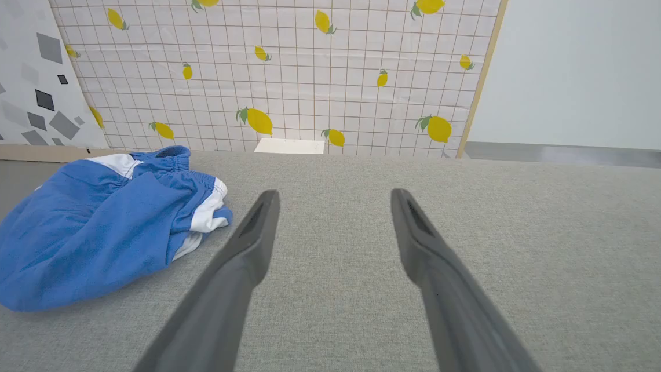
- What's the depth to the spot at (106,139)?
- approx. 99.3 centimetres
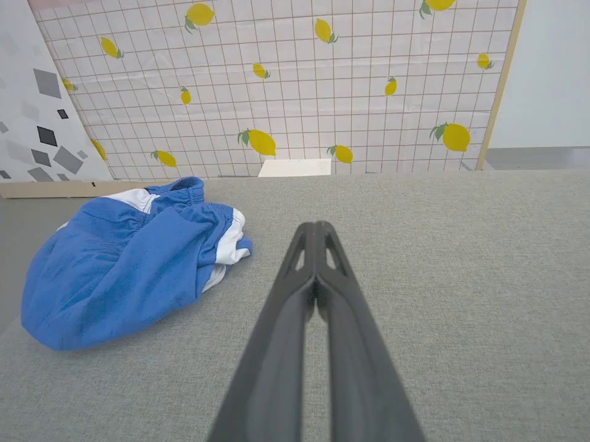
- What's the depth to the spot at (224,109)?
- approx. 89.2 centimetres
